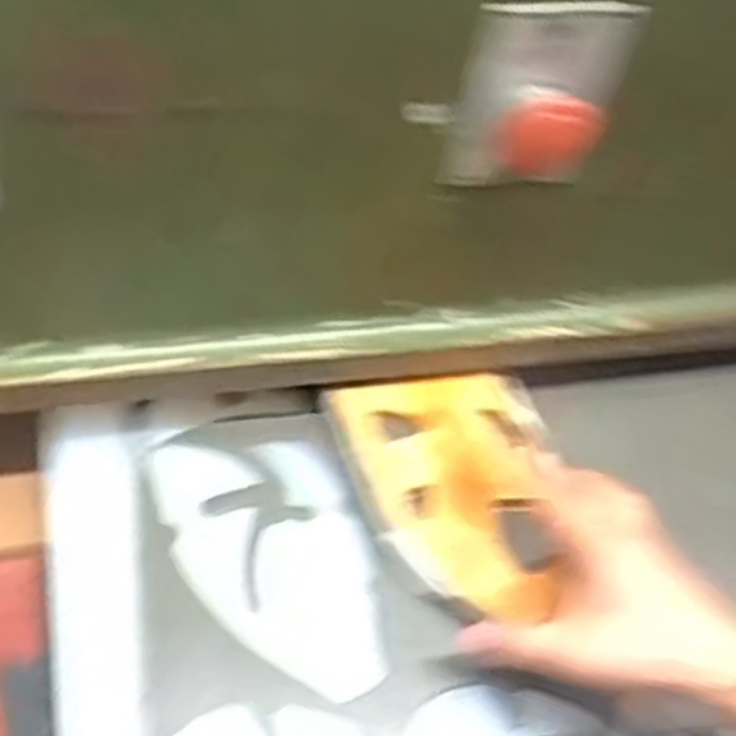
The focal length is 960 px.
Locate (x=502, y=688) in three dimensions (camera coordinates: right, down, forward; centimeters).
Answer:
(6.7, 16.1, 47.8)

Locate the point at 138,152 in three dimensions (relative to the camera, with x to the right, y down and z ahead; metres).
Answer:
(-0.102, -0.095, 0.427)

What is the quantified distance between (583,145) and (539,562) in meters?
0.208

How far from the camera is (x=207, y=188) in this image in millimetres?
453

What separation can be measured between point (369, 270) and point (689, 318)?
205mm

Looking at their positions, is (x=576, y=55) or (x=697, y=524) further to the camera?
(x=697, y=524)

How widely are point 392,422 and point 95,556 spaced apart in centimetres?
18.3

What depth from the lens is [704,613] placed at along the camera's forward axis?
452 mm

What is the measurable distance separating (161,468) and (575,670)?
0.810 ft

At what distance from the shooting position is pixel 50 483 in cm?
52.7

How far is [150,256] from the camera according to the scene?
47.6cm

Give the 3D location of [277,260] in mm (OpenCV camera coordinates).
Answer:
(-48, -55, 503)

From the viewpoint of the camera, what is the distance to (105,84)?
399 millimetres

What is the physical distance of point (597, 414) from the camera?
1.940ft

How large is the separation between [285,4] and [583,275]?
0.801ft

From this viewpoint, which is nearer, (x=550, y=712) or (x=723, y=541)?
(x=550, y=712)

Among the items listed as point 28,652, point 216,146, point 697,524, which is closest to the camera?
point 216,146

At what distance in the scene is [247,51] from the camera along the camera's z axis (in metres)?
0.407

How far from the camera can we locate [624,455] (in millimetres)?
579

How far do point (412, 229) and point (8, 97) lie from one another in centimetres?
21.0

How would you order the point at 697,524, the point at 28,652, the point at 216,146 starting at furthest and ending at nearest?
1. the point at 697,524
2. the point at 28,652
3. the point at 216,146

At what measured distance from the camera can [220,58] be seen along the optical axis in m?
0.405

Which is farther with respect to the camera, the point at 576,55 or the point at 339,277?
the point at 339,277
